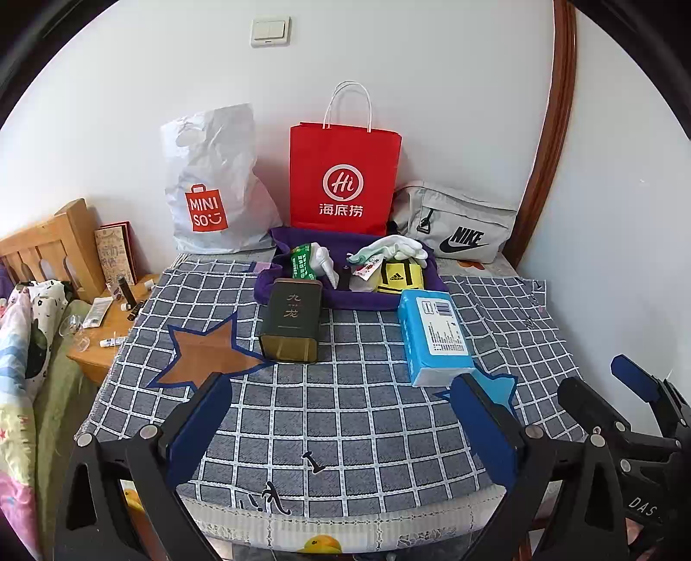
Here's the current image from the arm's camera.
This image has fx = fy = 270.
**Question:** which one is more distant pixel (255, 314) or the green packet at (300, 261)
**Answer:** green packet at (300, 261)

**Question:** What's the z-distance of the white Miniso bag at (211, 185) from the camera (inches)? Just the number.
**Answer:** 16.4

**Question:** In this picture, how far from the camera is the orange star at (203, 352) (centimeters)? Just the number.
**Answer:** 36.7

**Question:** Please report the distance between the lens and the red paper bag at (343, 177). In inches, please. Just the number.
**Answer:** 20.3

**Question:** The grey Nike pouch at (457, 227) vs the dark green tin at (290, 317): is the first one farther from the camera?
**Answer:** yes

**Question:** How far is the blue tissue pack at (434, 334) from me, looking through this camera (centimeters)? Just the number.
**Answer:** 37.1

